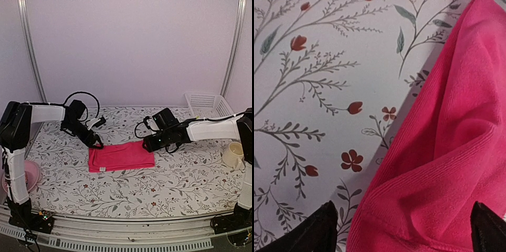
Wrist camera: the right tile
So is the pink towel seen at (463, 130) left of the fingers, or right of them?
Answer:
Right
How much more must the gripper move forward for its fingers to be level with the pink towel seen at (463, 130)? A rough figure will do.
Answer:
5 centimeters
